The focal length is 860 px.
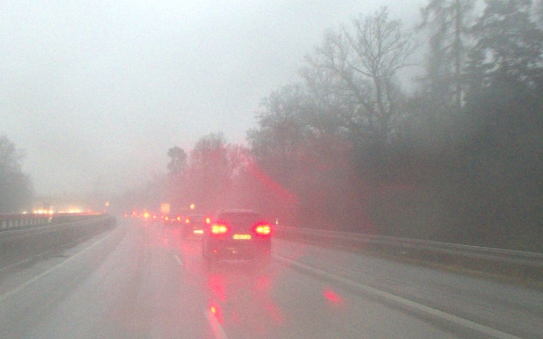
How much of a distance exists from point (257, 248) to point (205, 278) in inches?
63.5

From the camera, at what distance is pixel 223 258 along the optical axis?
23.4 m

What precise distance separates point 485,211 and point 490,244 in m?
7.40

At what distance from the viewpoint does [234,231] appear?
23.4m

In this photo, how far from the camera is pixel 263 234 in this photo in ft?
76.8

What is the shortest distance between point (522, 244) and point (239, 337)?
23.5m

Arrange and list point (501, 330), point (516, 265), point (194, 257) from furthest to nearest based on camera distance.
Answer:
point (516, 265)
point (194, 257)
point (501, 330)

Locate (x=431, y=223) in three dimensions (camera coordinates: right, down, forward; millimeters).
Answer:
(7266, 2376, 40073)

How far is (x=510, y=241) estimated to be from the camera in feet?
105

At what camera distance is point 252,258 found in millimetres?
23450

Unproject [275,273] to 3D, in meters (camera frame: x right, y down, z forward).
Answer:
(0.10, 2.71, 23.52)

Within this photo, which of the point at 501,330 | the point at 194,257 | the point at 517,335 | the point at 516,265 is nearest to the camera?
the point at 517,335

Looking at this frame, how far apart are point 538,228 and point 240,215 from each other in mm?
11155

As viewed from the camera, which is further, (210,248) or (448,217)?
(448,217)

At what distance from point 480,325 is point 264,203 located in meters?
11.7

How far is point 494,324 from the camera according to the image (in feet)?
41.5

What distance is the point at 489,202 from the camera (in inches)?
1577

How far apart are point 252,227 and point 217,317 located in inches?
425

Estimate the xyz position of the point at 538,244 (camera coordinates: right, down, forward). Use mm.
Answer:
(8861, 2396, 29419)

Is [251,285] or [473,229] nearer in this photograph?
[251,285]

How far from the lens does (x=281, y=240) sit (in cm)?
2355

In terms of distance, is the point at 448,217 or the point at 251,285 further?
the point at 448,217

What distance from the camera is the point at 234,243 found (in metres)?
23.4
